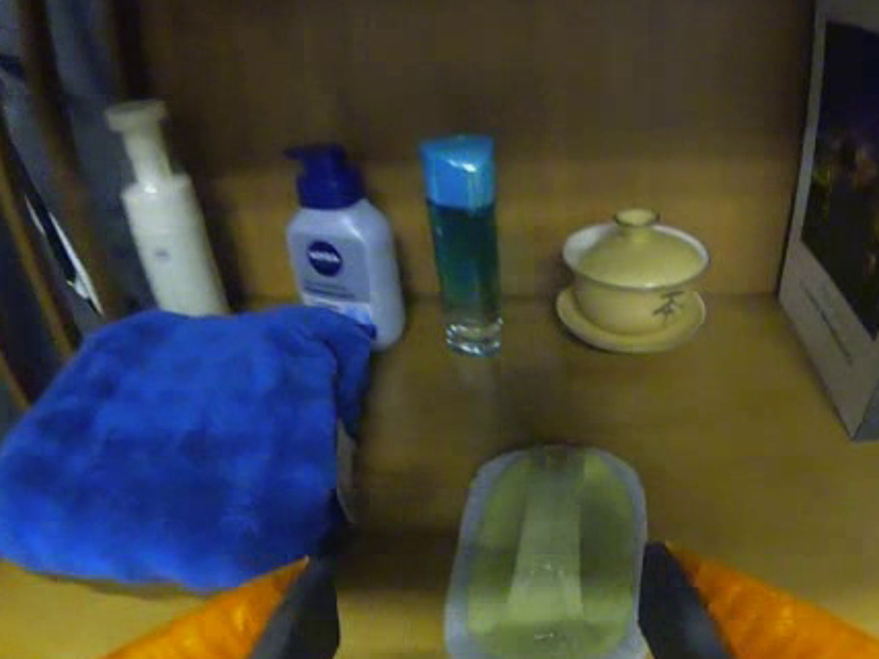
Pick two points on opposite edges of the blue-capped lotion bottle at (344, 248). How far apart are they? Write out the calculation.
Physical size ≈ 6.3 cm
Edge pixels: (290, 258), (394, 240)
Apparent size = √((394 − 290)² + (258 − 240)²) = 106 px
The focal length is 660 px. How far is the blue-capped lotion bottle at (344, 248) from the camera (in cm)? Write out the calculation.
Depth = focal length × physical size ÷ apparent size = 660 × 6.3 ÷ 106 = 39.2 cm
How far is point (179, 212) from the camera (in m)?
0.383
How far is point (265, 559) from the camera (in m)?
0.213
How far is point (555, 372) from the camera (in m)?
0.347
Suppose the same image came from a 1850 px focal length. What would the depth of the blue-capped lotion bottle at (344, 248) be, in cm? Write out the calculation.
Depth = focal length × physical size ÷ apparent size = 1850 × 6.3 ÷ 106 = 110.0 cm
